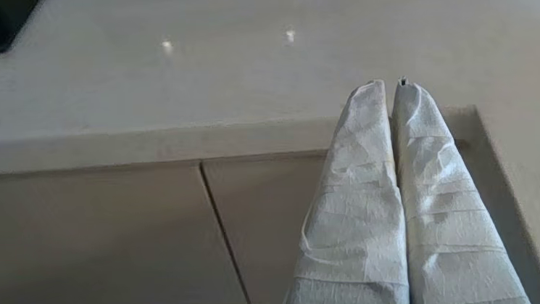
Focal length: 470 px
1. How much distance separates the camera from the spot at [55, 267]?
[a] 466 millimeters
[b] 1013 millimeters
[a]
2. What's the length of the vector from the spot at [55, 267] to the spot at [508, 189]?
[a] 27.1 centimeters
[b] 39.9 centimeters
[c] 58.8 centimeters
[b]
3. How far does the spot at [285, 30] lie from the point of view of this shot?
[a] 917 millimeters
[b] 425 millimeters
[b]
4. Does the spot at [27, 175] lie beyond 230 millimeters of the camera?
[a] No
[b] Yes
[b]
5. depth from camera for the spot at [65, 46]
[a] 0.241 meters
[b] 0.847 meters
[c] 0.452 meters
[c]
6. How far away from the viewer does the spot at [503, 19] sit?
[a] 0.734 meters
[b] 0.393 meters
[b]
